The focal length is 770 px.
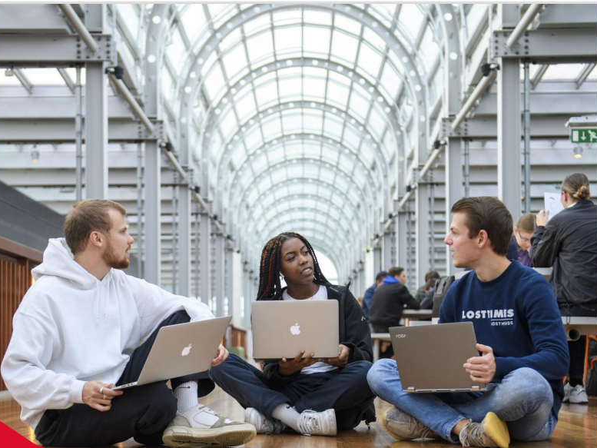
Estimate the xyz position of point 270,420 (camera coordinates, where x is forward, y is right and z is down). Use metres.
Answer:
(3.80, -0.14, 0.96)

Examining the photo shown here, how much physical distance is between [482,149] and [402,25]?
391 cm

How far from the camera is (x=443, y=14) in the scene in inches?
491

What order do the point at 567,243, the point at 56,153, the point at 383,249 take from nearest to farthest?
the point at 567,243, the point at 56,153, the point at 383,249

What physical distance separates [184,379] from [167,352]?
31cm

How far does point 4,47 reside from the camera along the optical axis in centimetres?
965

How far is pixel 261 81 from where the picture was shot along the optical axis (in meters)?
22.5

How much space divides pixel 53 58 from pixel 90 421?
23.2ft

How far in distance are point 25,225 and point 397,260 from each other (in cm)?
1290

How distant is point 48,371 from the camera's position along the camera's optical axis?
2785 millimetres

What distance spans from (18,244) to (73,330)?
389 centimetres

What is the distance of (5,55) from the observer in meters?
9.65

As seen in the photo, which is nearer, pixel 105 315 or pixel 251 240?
pixel 105 315

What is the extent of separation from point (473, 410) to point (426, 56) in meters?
13.8

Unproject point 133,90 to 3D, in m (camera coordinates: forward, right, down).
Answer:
(12.40, -2.65, -2.14)

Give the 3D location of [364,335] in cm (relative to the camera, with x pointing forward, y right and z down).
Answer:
(395, 34, 57)

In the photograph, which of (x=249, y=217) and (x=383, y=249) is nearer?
(x=383, y=249)

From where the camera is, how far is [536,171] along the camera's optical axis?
66.3ft

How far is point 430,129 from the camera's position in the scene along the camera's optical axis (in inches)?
656

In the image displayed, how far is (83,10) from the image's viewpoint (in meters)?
9.21

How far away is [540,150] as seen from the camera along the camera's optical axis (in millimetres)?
19199

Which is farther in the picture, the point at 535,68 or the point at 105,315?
the point at 535,68

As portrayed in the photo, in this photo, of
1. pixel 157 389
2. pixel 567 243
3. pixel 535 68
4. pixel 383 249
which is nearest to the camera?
pixel 157 389
